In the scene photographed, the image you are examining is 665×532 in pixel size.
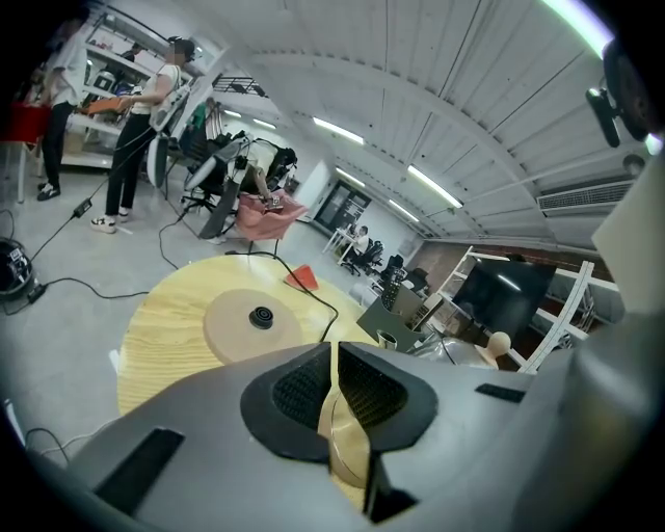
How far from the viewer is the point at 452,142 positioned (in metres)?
1.639

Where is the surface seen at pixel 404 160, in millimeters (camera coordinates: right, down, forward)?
(1587, -2319, 2968)

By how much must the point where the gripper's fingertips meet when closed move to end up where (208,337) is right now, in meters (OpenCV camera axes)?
(-0.169, 0.041, 0.050)

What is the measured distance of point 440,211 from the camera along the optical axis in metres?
3.903

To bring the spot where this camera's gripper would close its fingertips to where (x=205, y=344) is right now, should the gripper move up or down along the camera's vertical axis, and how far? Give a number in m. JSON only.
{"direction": "down", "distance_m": 0.049}

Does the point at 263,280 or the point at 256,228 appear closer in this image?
the point at 263,280

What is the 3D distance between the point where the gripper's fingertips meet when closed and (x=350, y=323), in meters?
0.327

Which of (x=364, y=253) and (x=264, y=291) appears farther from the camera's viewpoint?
(x=364, y=253)

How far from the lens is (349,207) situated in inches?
200.20

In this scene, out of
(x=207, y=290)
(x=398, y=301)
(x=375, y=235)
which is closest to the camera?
(x=207, y=290)

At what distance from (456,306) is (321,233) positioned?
174.62 inches

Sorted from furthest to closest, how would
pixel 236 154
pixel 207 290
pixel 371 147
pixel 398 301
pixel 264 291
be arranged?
pixel 371 147 → pixel 236 154 → pixel 398 301 → pixel 264 291 → pixel 207 290

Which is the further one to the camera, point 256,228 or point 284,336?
point 256,228

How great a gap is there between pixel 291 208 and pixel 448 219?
174.59 inches

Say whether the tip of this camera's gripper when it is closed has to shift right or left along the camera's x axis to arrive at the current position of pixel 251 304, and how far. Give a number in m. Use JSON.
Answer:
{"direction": "left", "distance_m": 0.144}

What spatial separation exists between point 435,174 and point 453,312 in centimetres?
278.5

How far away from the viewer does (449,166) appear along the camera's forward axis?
215.3 centimetres

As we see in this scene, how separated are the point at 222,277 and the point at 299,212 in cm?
183.2

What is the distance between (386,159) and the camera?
3.219 m

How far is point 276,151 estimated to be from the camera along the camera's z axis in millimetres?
1415

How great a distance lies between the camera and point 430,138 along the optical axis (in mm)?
1882

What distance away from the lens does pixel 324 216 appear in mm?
5207

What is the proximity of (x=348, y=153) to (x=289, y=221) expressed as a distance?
383.9 cm

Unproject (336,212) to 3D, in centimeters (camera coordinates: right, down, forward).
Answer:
(8.1, -173.8, 514.0)

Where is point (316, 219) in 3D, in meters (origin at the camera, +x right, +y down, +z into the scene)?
(-0.595, -1.520, 5.258)

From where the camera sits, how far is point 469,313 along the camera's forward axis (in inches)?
53.32

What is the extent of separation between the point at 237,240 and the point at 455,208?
4.347 metres
